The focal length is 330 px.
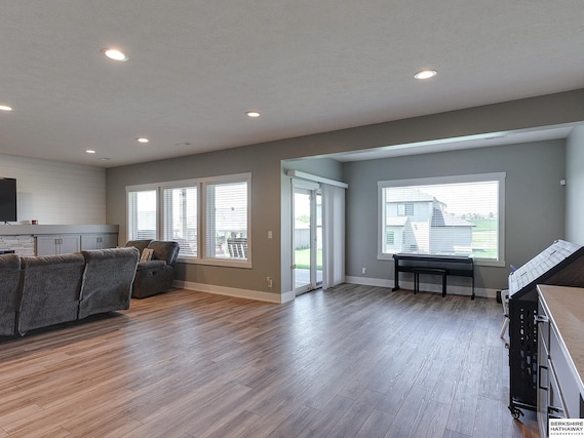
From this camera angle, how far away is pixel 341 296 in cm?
592

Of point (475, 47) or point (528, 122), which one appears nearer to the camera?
point (475, 47)

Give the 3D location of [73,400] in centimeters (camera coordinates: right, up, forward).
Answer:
(-162, -134, 247)

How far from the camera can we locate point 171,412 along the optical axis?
2301 millimetres

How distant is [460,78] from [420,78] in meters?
0.36

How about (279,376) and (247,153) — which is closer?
(279,376)

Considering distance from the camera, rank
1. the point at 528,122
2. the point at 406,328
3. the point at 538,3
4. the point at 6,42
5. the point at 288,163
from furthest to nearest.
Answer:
the point at 288,163 → the point at 406,328 → the point at 528,122 → the point at 6,42 → the point at 538,3

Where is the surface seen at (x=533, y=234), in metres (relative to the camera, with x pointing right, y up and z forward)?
(4.03, -0.26, 5.52)

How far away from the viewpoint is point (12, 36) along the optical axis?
7.55 feet

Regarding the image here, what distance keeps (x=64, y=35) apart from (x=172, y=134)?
275cm

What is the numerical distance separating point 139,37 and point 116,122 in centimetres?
239

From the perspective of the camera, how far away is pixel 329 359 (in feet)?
10.5

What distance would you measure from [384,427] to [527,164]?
5.29 m

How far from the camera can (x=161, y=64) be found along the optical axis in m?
2.73

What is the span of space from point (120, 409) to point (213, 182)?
173 inches

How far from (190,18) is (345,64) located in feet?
4.12

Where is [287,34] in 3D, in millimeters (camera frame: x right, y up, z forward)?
(-28, 1273, 2289)

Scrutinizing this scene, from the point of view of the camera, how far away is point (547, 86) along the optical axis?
3175 mm

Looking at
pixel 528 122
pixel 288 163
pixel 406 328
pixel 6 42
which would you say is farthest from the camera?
pixel 288 163

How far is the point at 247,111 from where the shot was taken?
3.92 meters

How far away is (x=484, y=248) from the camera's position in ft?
19.5

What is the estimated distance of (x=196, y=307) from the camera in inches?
203

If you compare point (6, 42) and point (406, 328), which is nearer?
point (6, 42)
